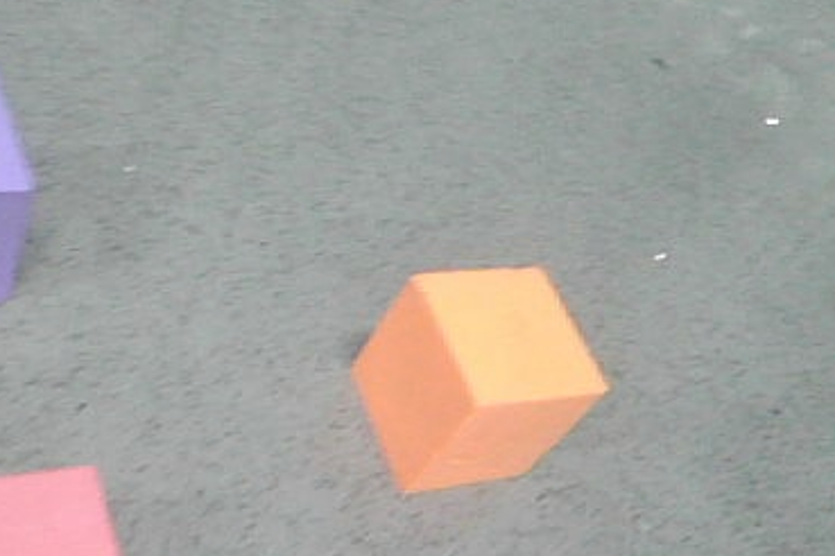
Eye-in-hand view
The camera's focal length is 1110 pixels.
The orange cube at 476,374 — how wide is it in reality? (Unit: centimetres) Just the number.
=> 8.5
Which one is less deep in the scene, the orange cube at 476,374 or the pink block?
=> pink block
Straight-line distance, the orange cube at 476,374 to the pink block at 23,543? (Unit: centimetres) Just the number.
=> 16.8
